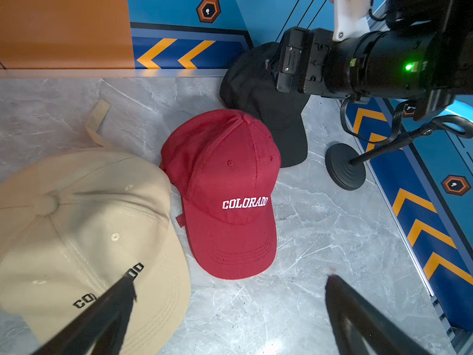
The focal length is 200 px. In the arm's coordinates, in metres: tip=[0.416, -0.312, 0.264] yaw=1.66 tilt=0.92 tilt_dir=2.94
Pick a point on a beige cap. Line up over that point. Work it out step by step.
Beige cap: at (73, 224)
Spot straight below the gripper: (177, 271)
Error right in the picture ~ -0.105 m
Error up in the picture ~ 0.039 m
Picture right, in the arm's axes = (cos(yaw), sin(yaw)) = (cos(1.66), sin(1.66)) = (-0.089, 0.996)
Picture up, in the arm's axes = (-sin(yaw), cos(yaw)) = (-0.996, -0.089)
Move = error right * picture right + error up * picture up = -0.105 * (-0.089, 0.996) + 0.039 * (-0.996, -0.089) = (-0.029, -0.108) m
New position = tip + move = (0.416, -0.312) + (-0.029, -0.108) = (0.387, -0.420) m
Distance to move = sqrt((-0.029)**2 + (-0.108)**2) = 0.112 m
Lined up before moving (within 0.02 m)? 0.112 >= 0.02, so no
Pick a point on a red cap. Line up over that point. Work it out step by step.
Red cap: at (220, 164)
Spot straight below the gripper: (177, 271)
Error right in the picture ~ 0.035 m
Error up in the picture ~ 0.126 m
Picture right, in the arm's axes = (cos(yaw), sin(yaw)) = (cos(1.66), sin(1.66)) = (-0.089, 0.996)
Picture up, in the arm's axes = (-sin(yaw), cos(yaw)) = (-0.996, -0.089)
Move = error right * picture right + error up * picture up = 0.035 * (-0.089, 0.996) + 0.126 * (-0.996, -0.089) = (-0.129, 0.024) m
New position = tip + move = (0.416, -0.312) + (-0.129, 0.024) = (0.287, -0.288) m
Distance to move = sqrt((-0.129)**2 + 0.024**2) = 0.131 m
Lined up before moving (within 0.02 m)? 0.131 >= 0.02, so no
